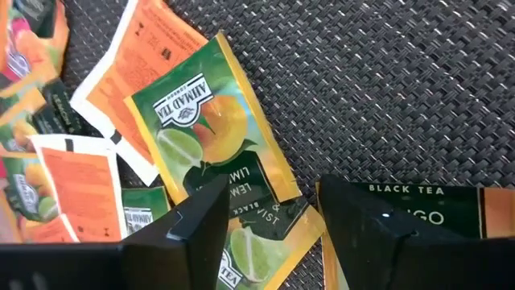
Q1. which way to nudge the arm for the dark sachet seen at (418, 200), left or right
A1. Right.

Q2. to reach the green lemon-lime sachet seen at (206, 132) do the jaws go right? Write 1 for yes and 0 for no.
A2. 0

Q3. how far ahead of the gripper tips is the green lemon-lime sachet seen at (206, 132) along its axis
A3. 2.3 cm.

